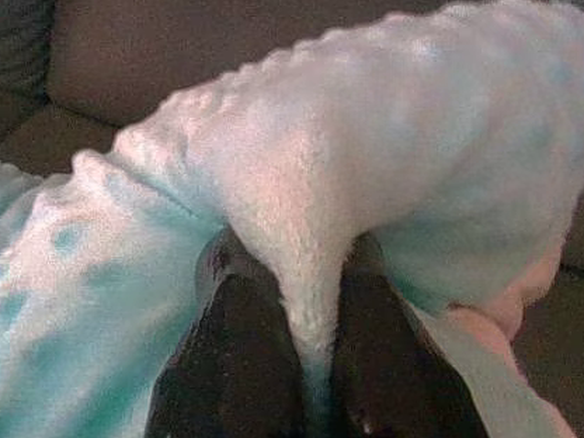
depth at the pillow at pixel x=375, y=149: 3.6 inches.
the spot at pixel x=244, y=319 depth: 2.6 inches.
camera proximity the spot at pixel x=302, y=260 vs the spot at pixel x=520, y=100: The spot at pixel x=302, y=260.
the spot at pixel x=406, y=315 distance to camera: 2.8 inches.
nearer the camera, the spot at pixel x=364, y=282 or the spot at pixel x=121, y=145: The spot at pixel x=364, y=282.
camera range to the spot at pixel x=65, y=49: 24.4 inches.
